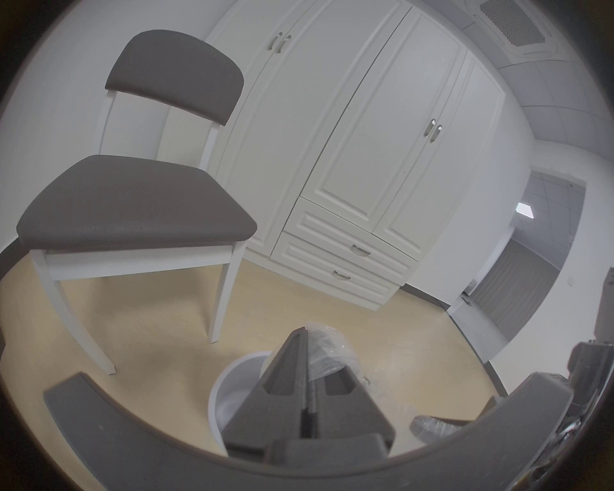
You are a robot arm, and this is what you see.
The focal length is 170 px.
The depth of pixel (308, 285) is 38 in.
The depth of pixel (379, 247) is 32 in.
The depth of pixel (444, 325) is 55 in.
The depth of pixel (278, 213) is 30 in.
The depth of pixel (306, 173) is 27 in.
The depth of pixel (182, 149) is 24 in.
